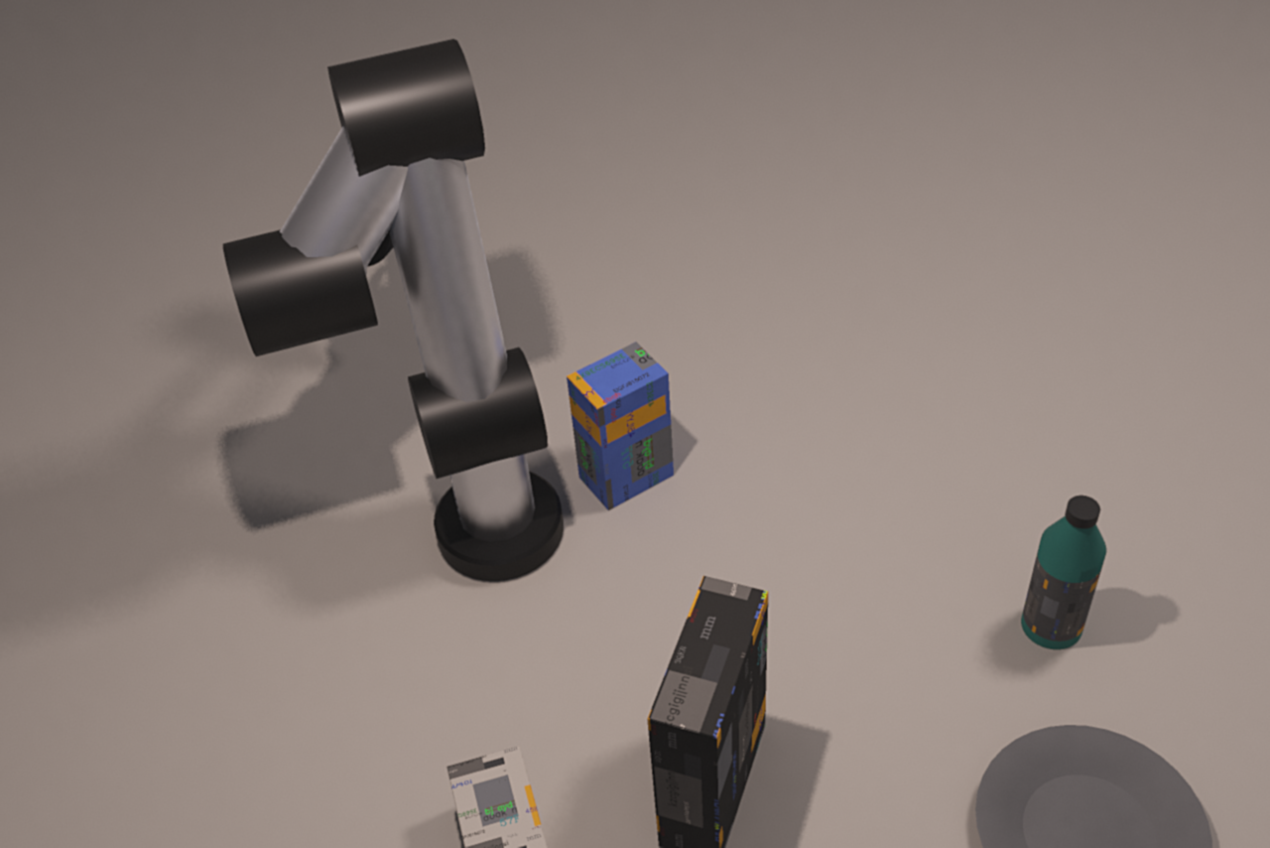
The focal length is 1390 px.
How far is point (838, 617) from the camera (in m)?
1.441
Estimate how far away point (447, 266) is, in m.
1.289
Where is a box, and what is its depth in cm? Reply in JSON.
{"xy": [621, 424], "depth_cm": 147.8}
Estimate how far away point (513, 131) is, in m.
2.085
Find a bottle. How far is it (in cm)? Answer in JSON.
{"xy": [1065, 576], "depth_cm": 131.6}
